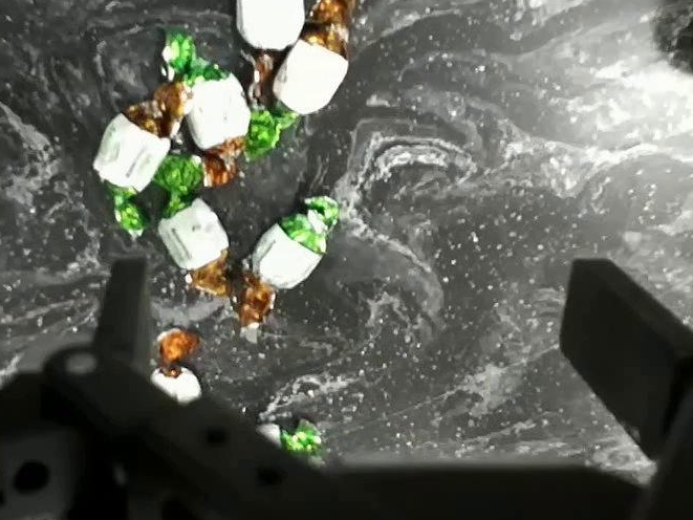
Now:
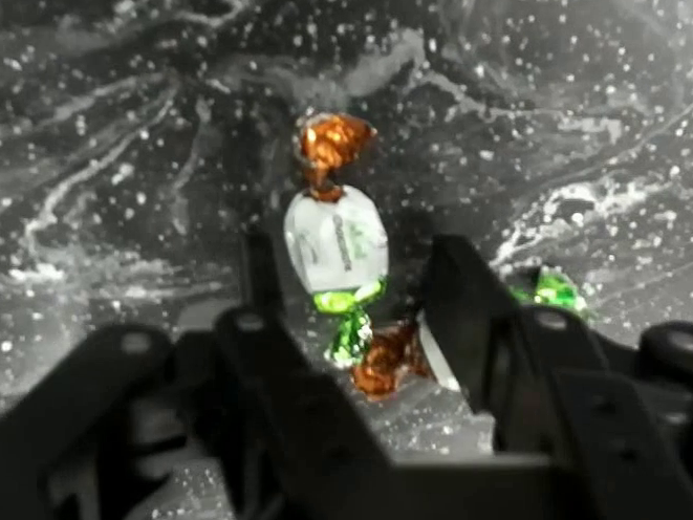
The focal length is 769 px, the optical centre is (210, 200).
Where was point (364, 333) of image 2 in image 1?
hidden
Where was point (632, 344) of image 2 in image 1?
[343, 465]
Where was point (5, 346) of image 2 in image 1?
out of view
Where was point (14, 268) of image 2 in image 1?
out of view
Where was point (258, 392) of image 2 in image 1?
on the gripper
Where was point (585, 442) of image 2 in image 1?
on the gripper
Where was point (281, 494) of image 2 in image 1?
on the gripper
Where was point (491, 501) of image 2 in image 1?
on the gripper
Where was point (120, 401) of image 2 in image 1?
on the gripper
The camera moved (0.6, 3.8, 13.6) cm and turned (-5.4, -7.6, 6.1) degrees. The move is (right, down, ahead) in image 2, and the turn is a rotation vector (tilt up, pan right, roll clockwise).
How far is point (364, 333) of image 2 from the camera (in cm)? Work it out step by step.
Match in image 1: hidden, so can't triangulate
Estimated depth ≈ 18.5 cm
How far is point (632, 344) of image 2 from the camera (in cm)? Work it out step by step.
Match in image 1: (343, 465)
Lens distortion: small
Without the rotation = (343, 465) rotated by (5.4, 7.6, -6.1) degrees = (470, 373)
Disparity in x = 470 - 632 = -162 px
Pixels from centre = 470 - 210 = 260 px
Depth = (focal length * move right - pixels from centre * move ahead) / disparity = (769 * 0.6 - 260 * 13.6) / (-162) = (461.4 - 3536) / (-162) = -3074.6 / (-162) = 19.0 cm
